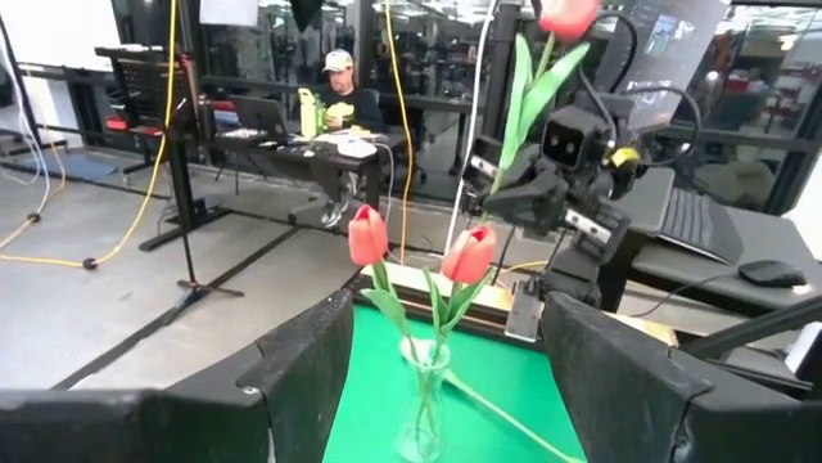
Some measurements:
Operator: Measure how far the red tulip at pixel (469, 256) is from the gripper's fingertips. (in metres) Roughly is fine. Format: JSON
Robot: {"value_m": 0.18}
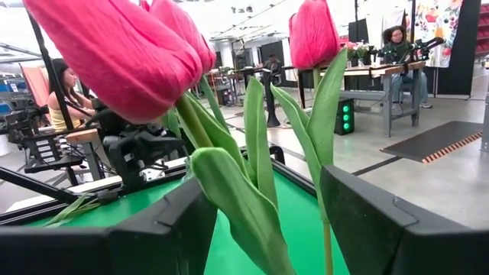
Operator: Measure how far the stem at pixel (187, 114) is from the gripper's fingertips. (in metres) Roughly is fine. Format: JSON
Robot: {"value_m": 0.05}
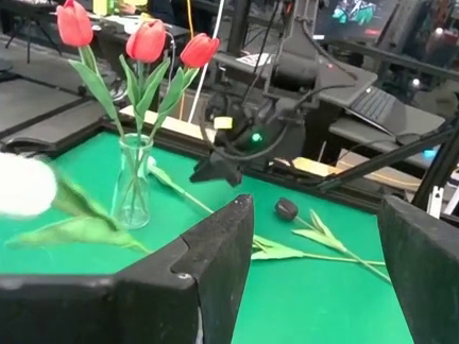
Operator: Measure how far the red tulip at pixel (75, 29) is from the gripper's fingertips. (in metres) Roughly is fine. Format: JSON
Robot: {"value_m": 0.37}
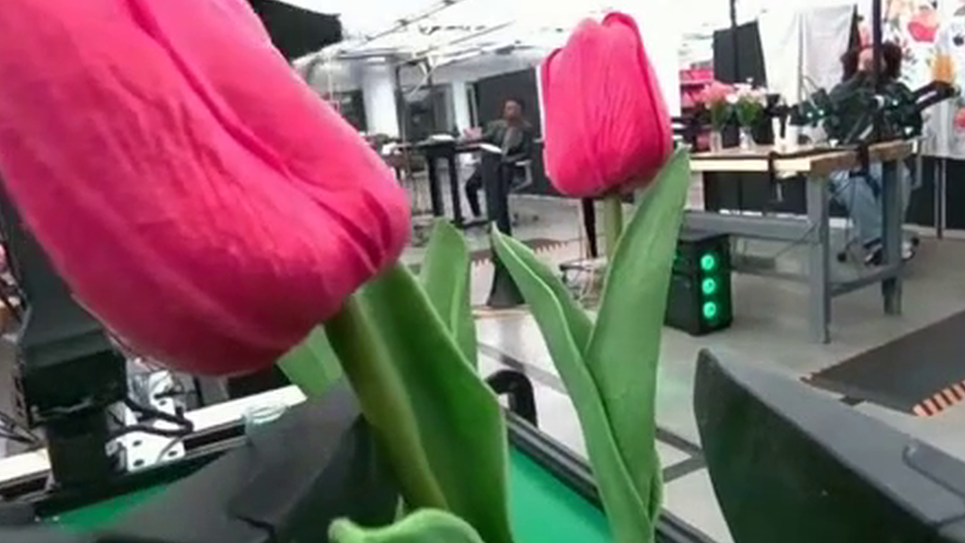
Operator: Measure how far the red tulip at pixel (211, 202) is from the gripper's fingertips. (in metres) Roughly is fine. Format: JSON
Robot: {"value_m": 0.06}
